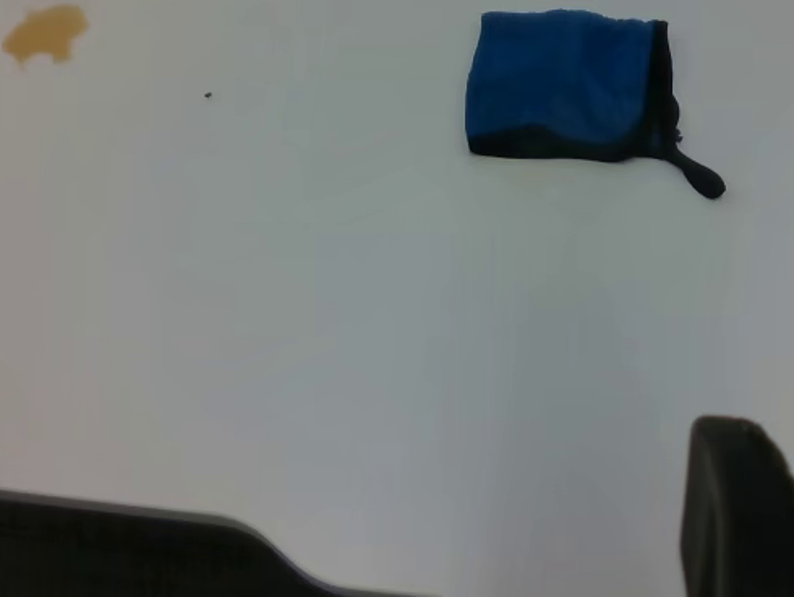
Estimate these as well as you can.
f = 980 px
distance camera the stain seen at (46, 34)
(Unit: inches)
I'd say 24.4in.
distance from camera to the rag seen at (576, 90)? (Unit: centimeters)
Maybe 58.6cm.
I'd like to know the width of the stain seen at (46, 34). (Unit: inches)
It measures about 1.9in.
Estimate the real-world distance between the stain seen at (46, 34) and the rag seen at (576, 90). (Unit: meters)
Roughly 0.330m.
